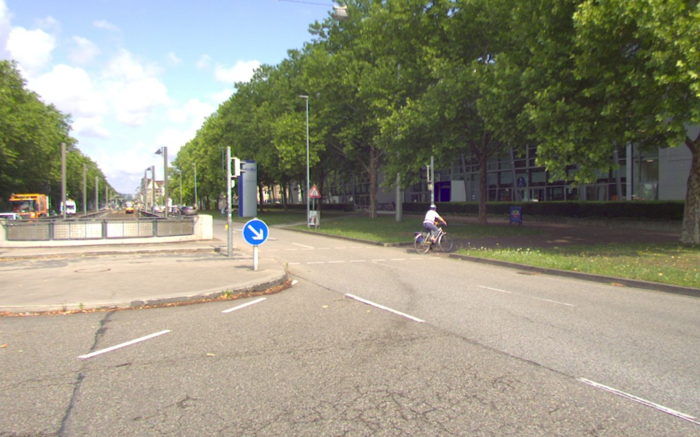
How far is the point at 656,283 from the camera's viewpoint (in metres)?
12.3

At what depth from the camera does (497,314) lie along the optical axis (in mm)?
9917

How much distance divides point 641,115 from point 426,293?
8310mm

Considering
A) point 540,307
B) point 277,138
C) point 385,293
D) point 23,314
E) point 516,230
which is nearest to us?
point 23,314

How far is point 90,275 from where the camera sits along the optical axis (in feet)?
46.8

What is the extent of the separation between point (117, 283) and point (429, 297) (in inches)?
260

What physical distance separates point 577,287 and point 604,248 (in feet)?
34.0

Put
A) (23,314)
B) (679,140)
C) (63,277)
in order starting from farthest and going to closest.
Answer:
(679,140) > (63,277) > (23,314)

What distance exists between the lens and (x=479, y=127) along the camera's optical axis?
79.6 ft

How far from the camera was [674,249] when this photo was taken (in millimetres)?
21858

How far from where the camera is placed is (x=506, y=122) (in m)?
25.2

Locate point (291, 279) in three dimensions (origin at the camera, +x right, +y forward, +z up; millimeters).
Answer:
(-1323, 12691, -1374)

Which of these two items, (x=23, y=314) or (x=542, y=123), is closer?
(x=23, y=314)

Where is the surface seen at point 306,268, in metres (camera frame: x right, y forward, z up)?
(-1.29, 16.45, -1.47)

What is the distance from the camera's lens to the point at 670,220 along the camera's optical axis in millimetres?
27129

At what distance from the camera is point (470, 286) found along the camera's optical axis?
43.8 feet

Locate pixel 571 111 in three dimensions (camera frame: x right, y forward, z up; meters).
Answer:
(7.54, 17.93, 3.53)

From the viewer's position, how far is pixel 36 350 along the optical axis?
7.13 metres

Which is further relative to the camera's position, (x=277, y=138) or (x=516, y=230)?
(x=277, y=138)

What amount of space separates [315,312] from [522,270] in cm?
836

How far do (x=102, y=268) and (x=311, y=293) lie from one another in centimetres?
764

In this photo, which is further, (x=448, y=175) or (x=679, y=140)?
(x=448, y=175)

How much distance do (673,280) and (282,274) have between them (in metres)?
9.73
